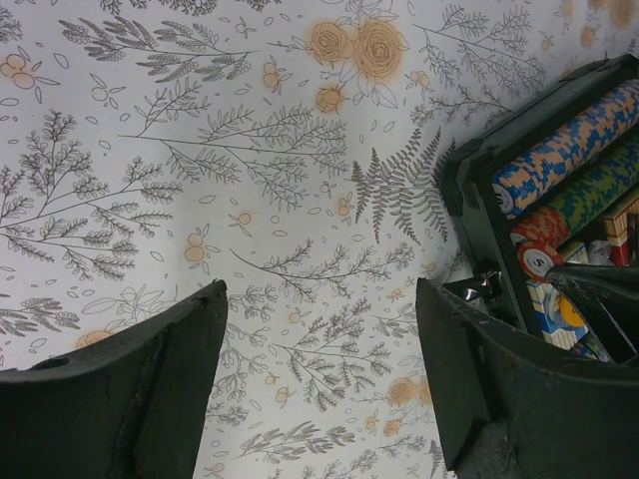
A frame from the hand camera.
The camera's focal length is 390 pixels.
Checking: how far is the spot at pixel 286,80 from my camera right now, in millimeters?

273mm.

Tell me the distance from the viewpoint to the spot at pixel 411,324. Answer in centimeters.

The depth is 36cm.

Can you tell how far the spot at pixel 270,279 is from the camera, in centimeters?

Estimated at 30cm.

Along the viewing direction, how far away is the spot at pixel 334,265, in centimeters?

Roughly 32cm.

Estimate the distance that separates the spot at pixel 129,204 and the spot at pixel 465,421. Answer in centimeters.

My estimate is 23cm.

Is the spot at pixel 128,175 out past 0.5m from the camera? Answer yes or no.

No

